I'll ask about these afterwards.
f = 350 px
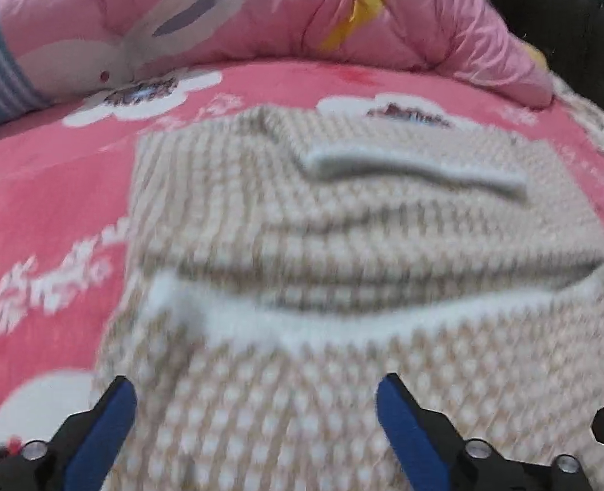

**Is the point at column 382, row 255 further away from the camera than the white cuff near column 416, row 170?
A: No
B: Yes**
A

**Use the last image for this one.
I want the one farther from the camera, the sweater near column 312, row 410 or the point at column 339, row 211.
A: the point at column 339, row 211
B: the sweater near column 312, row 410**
A

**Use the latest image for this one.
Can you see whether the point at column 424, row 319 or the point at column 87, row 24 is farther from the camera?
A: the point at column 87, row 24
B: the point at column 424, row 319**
A

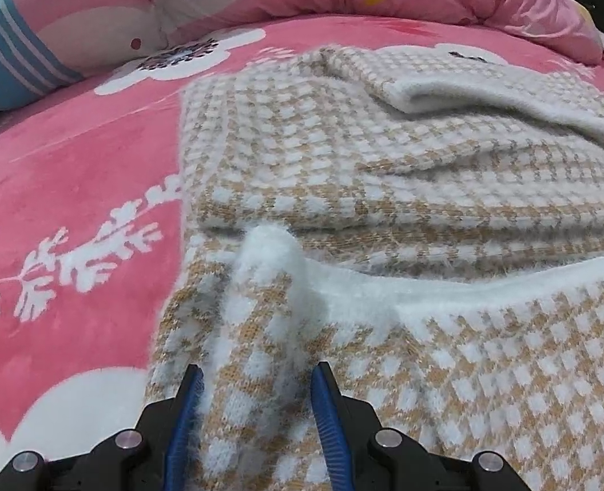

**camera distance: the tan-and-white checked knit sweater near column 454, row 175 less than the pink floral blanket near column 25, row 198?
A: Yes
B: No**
A

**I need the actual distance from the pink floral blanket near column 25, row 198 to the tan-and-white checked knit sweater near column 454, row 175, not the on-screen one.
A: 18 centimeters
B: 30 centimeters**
B

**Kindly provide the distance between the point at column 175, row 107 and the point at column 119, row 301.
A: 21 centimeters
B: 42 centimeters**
A

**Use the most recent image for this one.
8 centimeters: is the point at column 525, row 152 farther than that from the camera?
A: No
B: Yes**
B

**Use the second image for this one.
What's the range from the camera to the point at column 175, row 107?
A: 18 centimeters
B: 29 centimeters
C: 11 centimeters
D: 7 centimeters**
B

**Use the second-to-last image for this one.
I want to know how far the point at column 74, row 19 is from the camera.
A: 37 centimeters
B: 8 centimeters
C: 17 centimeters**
A

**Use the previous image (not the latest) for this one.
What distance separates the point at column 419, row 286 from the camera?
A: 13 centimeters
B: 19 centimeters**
B

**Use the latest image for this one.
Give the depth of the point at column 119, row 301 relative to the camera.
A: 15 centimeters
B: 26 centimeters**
A

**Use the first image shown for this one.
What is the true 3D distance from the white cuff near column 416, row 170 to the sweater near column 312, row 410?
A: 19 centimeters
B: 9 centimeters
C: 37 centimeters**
A

